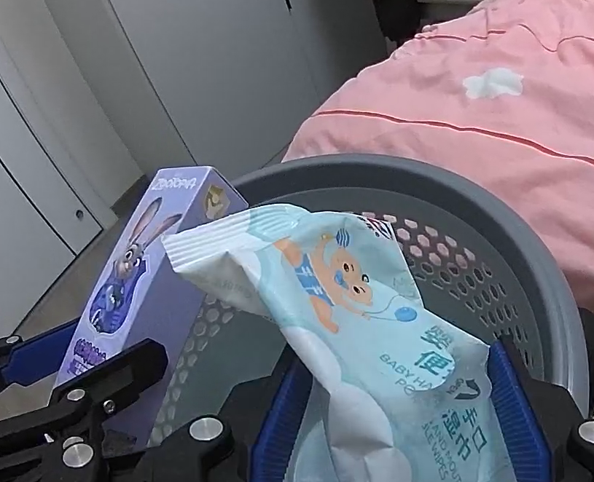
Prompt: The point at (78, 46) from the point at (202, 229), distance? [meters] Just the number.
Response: 1.472

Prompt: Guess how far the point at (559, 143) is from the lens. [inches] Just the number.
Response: 13.5

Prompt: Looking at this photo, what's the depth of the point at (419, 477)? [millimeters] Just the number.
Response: 106

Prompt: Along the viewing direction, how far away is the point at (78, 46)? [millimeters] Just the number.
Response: 1250

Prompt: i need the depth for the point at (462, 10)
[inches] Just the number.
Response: 38.2

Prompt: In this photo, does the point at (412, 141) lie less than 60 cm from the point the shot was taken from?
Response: yes

